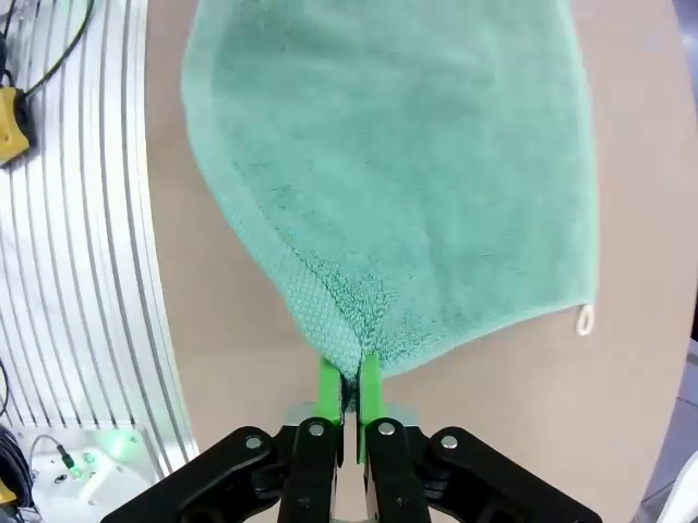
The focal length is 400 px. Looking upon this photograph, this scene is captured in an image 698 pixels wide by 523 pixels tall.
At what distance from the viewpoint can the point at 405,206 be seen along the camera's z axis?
0.25 metres

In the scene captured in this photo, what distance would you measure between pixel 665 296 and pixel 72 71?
75.6 cm

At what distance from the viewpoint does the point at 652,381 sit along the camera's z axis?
1.245ft

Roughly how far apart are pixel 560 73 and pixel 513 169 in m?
0.11

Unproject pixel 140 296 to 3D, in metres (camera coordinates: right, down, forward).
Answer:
(-0.241, 0.031, 0.408)

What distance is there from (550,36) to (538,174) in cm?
13.4

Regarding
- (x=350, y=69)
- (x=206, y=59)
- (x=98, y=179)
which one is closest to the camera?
(x=206, y=59)

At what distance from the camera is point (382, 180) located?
243 millimetres

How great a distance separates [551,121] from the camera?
0.30m

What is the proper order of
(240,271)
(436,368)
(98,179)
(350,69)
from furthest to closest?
1. (98,179)
2. (436,368)
3. (240,271)
4. (350,69)

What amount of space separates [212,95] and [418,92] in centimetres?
13.3

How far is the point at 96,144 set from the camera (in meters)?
0.37

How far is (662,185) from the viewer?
333mm

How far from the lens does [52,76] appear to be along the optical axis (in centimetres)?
34.3

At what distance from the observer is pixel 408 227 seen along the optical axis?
0.818 ft

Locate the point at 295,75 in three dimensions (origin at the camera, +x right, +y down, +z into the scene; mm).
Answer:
(-34, -117, 217)

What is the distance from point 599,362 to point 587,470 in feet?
0.52

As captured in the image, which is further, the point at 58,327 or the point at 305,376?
the point at 58,327

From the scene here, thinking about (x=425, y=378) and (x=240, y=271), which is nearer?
(x=240, y=271)

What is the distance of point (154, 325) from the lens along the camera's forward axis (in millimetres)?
416

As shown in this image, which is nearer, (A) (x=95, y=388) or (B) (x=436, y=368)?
(B) (x=436, y=368)

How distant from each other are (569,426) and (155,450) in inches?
19.98

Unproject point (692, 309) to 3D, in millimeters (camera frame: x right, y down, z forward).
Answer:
(444, 53, 374)
